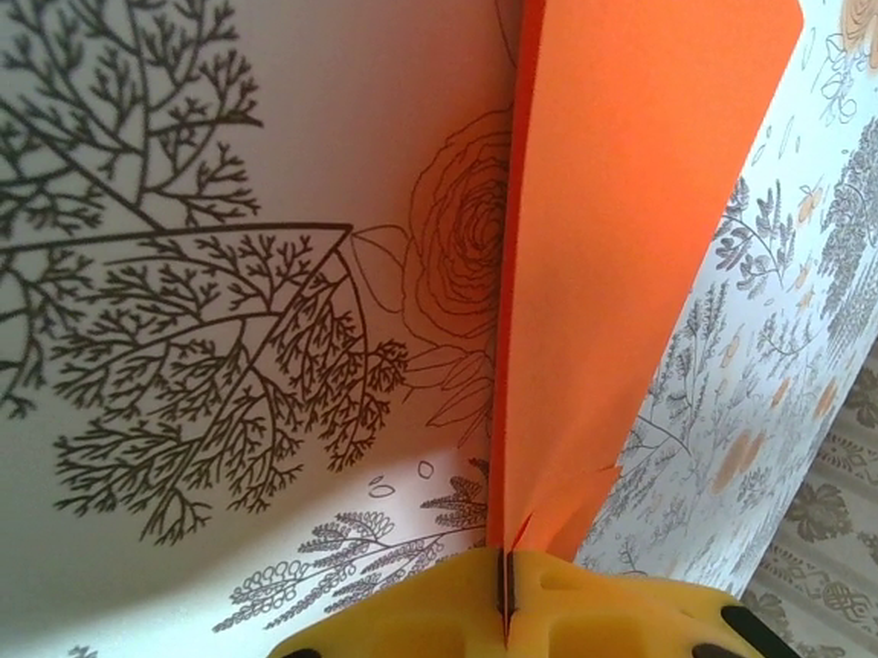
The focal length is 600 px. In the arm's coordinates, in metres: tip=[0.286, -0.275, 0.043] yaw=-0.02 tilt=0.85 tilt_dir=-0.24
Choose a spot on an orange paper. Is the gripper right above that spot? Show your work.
Orange paper: pixel (643, 93)
Spot straight below the gripper: (390, 493)
Gap right in the image: about 0.066 m
Gap up in the image: about 0.058 m
Image right, in the arm's axes = (cos(yaw), sin(yaw)) = (cos(-0.02), sin(-0.02)) = (1.000, -0.020)
Image up, in the arm's axes = (-sin(yaw), cos(yaw)) = (0.020, 1.000)
Move = gap right * image right + gap up * image up = 0.066 * (1.000, -0.020) + 0.058 * (0.020, 1.000) = (0.067, 0.057) m
Goal = tip + move = (0.286, -0.275) + (0.067, 0.057) = (0.353, -0.218) m
Length of the move = sqrt(0.067^2 + 0.057^2) = 0.088 m
Lined up (within 0.02 m)? 0.088 >= 0.02, so no
